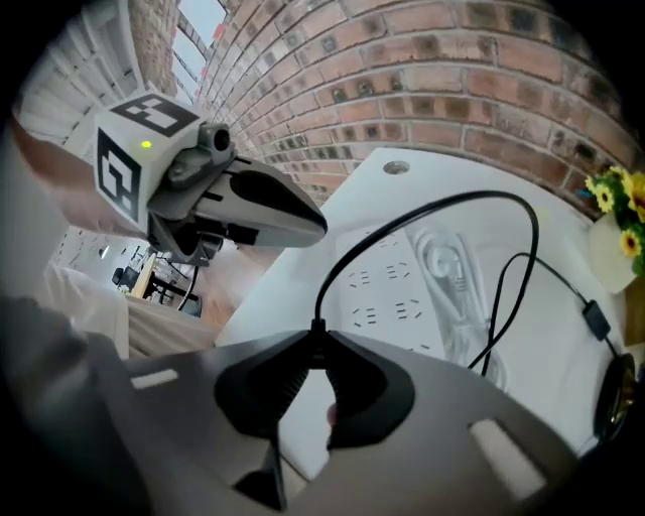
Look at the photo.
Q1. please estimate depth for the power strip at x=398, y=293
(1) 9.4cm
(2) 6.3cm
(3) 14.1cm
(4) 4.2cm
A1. 3

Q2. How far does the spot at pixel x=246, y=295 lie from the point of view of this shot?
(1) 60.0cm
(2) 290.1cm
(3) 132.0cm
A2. 3

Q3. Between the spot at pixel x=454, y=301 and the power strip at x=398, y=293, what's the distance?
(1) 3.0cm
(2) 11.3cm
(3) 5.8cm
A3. 3

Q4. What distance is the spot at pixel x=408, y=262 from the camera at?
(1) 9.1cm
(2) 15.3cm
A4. 2

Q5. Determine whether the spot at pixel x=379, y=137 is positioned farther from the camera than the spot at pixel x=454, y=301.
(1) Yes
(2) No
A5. 1

